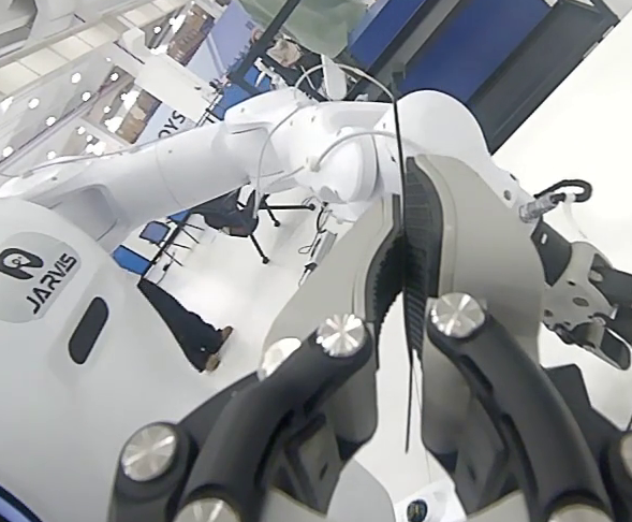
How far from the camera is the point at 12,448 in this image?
0.397 m

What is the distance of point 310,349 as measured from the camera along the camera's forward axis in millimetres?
87

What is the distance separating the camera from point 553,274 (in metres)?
0.353

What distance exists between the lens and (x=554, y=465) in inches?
2.59

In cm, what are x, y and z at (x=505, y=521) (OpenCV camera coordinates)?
(2.4, 3.2, 6.4)

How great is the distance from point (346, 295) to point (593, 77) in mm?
774

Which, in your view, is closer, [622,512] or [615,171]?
[622,512]

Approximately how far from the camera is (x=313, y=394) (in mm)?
82

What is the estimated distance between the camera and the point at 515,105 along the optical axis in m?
1.440

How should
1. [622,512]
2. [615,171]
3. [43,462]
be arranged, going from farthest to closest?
[615,171]
[43,462]
[622,512]

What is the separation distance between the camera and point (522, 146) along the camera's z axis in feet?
2.512

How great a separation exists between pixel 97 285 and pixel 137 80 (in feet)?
19.005

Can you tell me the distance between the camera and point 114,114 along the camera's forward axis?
5.837 metres

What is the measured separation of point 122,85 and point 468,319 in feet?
21.041

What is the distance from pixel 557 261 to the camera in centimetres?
35.2

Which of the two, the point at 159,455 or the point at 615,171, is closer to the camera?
the point at 159,455

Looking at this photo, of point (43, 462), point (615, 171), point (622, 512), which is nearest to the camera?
point (622, 512)

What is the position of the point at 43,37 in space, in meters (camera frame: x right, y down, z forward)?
(-2.880, -2.383, 5.532)

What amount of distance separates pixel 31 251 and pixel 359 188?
0.941 feet

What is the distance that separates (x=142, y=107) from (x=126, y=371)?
588.3cm

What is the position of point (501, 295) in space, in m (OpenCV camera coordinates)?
(0.036, 0.007, 0.095)
